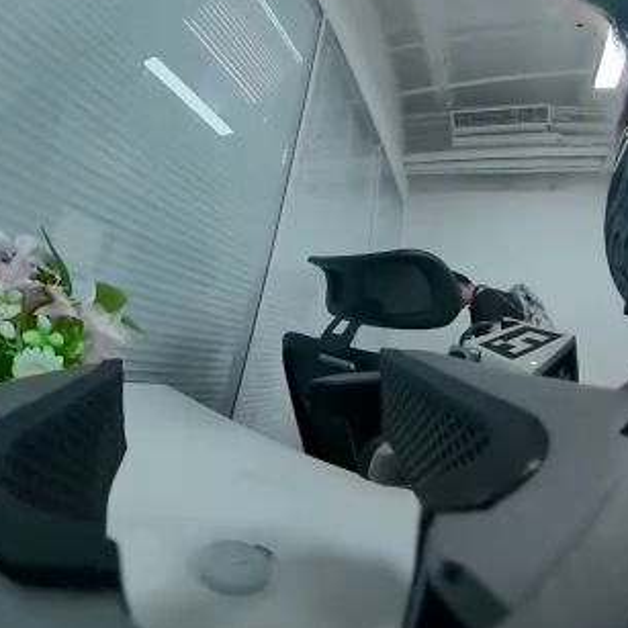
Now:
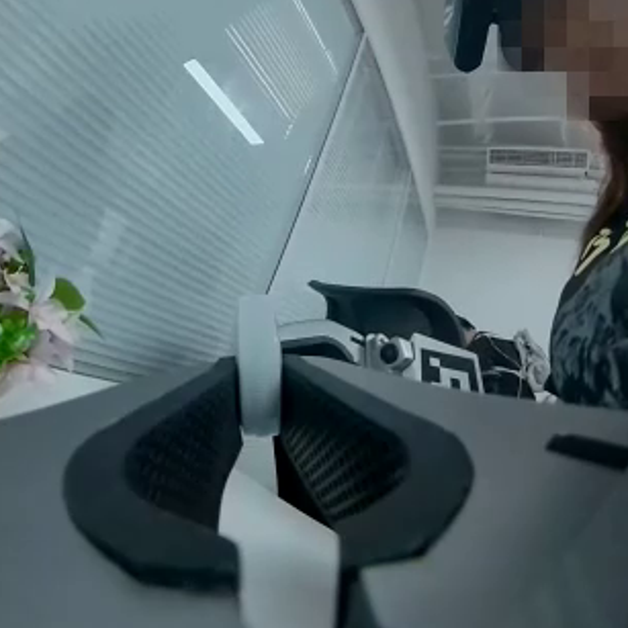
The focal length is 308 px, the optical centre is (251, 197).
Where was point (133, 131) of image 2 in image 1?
[113, 136]
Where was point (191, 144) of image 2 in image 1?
[170, 141]
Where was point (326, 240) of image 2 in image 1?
[310, 219]
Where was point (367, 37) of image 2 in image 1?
[326, 18]
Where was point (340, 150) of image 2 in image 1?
[312, 130]
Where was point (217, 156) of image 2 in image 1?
[197, 150]
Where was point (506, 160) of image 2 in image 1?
[470, 122]
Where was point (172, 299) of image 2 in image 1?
[173, 297]
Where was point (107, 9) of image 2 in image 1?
[72, 15]
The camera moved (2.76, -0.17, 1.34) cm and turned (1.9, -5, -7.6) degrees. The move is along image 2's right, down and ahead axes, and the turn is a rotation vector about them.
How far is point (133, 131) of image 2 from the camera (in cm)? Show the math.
In image 1: (113, 136)
Lens distortion: too large to triangulate
Depth by eye ~ 55.1 cm
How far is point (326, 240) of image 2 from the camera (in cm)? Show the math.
In image 1: (310, 219)
Lens distortion: small
Without the rotation = (310, 219) rotated by (-1.9, 5, 7.6) degrees = (334, 239)
Disparity in x = 334 - 326 = 8 px, too small to triangulate
Depth by eye ~ 107.4 cm
